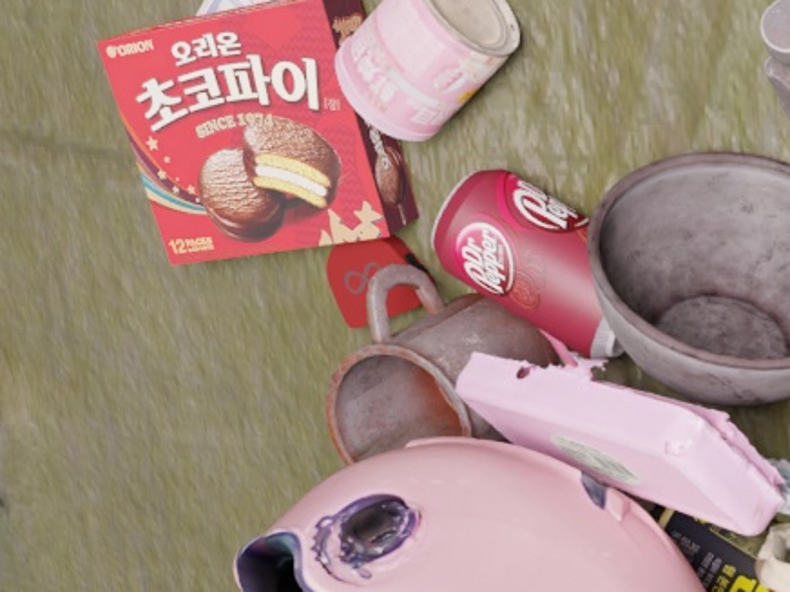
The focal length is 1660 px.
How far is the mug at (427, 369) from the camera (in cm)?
90.5
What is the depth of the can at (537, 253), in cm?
87.5
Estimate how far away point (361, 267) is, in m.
0.947
